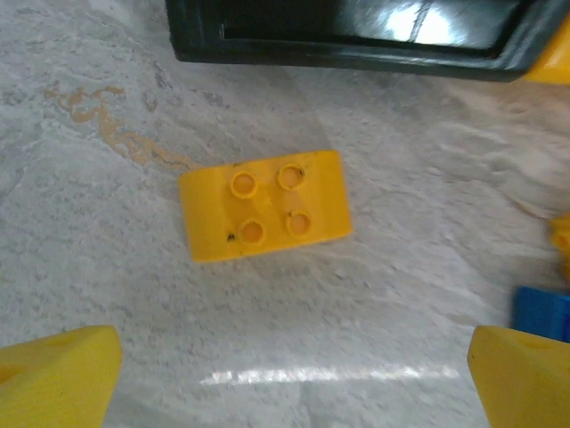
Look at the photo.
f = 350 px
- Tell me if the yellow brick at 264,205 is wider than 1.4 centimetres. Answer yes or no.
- Yes
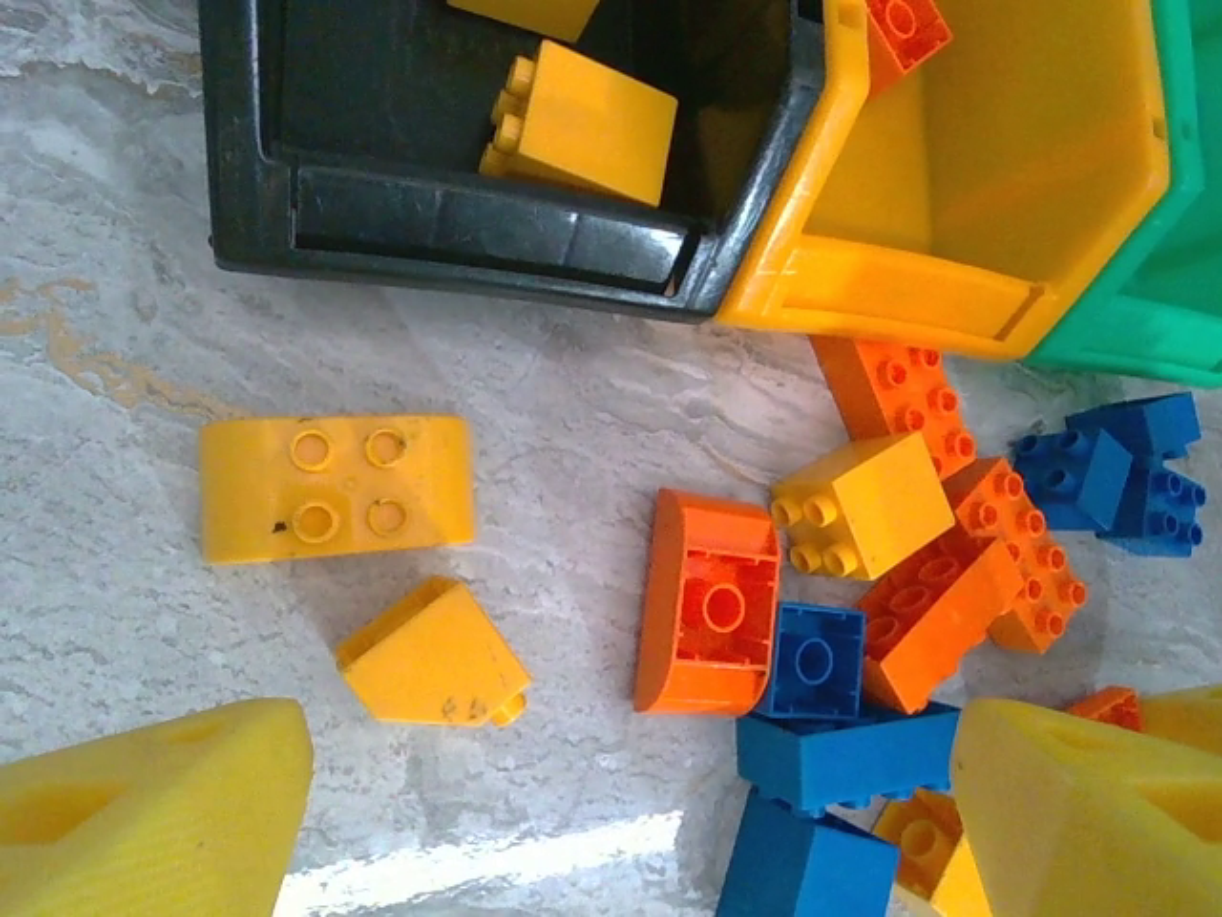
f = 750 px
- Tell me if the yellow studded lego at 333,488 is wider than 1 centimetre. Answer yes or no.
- Yes
